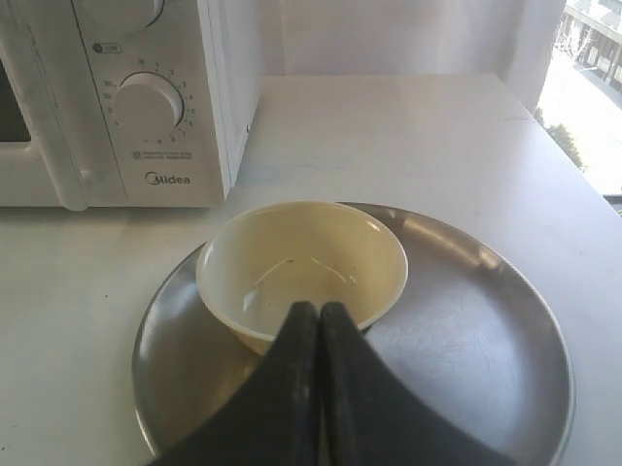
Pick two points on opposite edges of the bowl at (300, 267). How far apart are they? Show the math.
True size ≈ 12.7 cm
Edges: (200, 296), (402, 245)
Size in pixels = sqrt((402 - 200)^2 + (296 - 245)^2) = 208 px
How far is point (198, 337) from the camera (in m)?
0.303
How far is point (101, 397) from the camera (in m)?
0.274
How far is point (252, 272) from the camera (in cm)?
33.2
